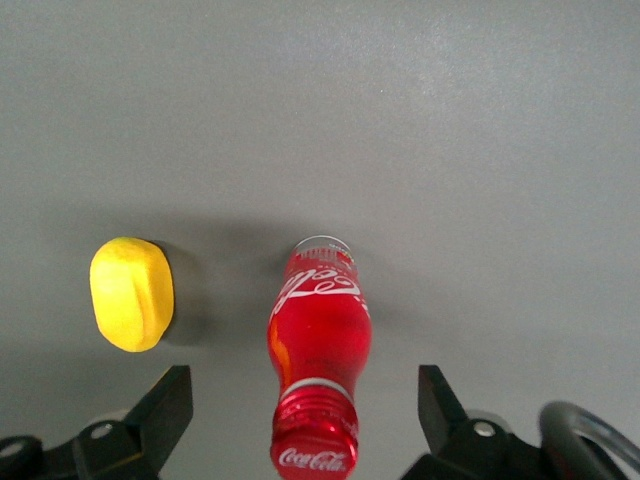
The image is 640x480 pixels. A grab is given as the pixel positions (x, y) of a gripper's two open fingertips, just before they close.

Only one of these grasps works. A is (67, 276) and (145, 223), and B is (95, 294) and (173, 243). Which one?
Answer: B

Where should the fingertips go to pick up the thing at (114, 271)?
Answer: [[87, 298], [195, 271]]

